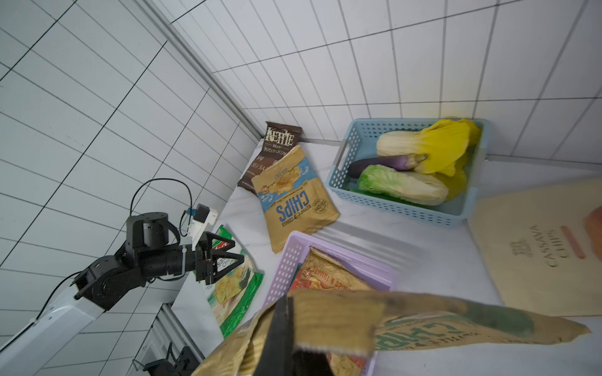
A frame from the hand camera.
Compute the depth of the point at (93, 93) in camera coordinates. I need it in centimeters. Estimated at 54.2 cm.
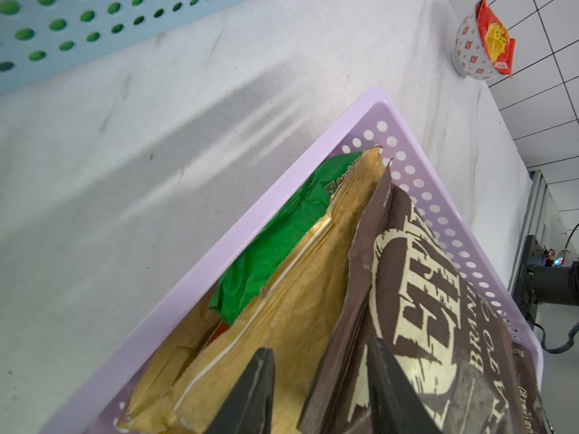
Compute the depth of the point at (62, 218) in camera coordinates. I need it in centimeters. Estimated at 15.3 cm.
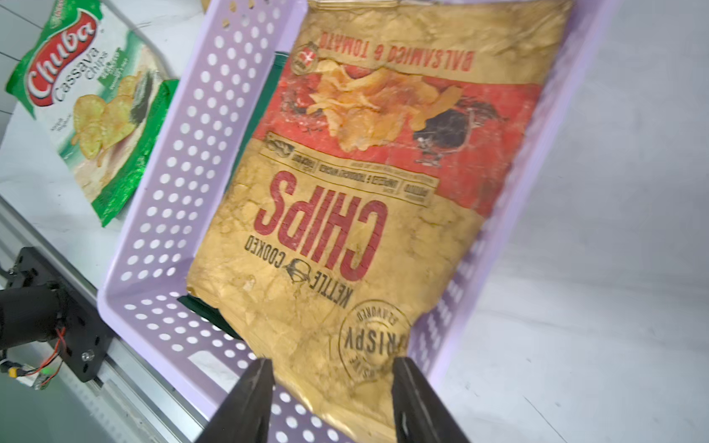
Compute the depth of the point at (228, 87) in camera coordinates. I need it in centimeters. Estimated at 24.7 cm.
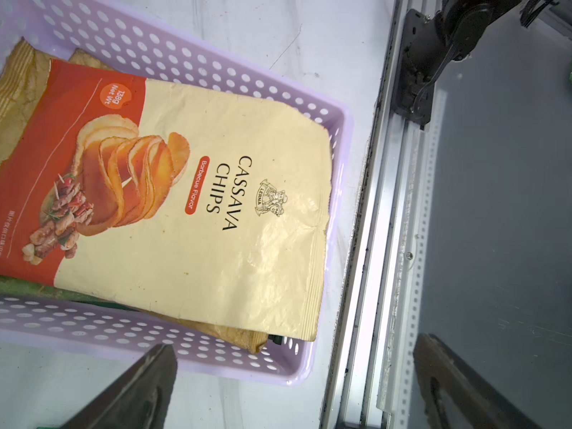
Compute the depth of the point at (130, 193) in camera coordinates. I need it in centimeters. Estimated at 19.9 cm.
